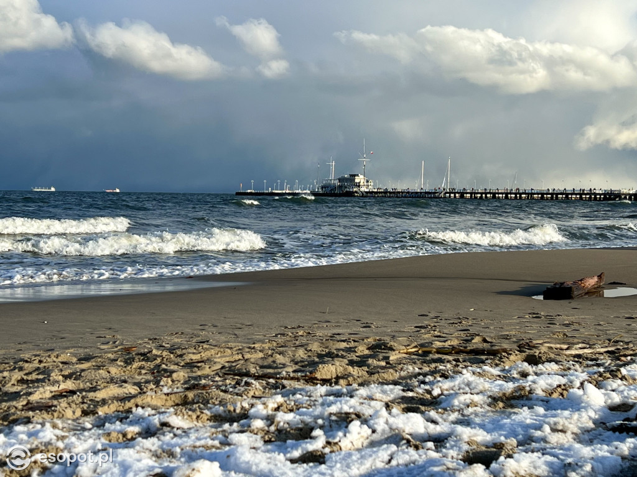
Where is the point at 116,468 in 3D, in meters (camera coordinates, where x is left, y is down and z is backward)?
(0.90, 1.03, -2.39)

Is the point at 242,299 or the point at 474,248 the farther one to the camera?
the point at 474,248

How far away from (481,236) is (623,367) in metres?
18.0

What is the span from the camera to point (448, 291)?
9055 millimetres

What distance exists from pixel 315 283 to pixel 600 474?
25.7 ft

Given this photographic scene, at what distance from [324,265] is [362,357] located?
874 centimetres

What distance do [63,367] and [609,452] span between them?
3.59 metres

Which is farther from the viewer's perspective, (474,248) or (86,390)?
(474,248)

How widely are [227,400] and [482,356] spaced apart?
2158 mm

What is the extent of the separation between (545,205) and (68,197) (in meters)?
62.3

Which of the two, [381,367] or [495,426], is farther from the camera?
[381,367]

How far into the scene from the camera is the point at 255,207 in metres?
48.8

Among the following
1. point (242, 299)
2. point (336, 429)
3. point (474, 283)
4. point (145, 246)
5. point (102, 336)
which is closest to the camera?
point (336, 429)

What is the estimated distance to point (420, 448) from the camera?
2594 millimetres

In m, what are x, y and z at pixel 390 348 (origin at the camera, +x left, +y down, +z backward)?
(-0.62, 0.94, -4.60)

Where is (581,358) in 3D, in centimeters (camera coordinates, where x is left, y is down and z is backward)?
(-206, 94, -419)

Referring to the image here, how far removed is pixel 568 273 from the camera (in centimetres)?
1157

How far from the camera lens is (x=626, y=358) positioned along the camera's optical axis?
4176 mm

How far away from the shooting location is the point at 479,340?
5.02 meters

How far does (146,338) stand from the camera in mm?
5344

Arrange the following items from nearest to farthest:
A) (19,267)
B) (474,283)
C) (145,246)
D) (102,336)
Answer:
(102,336), (474,283), (19,267), (145,246)

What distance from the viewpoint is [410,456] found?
2508 millimetres

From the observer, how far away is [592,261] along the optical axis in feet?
45.4
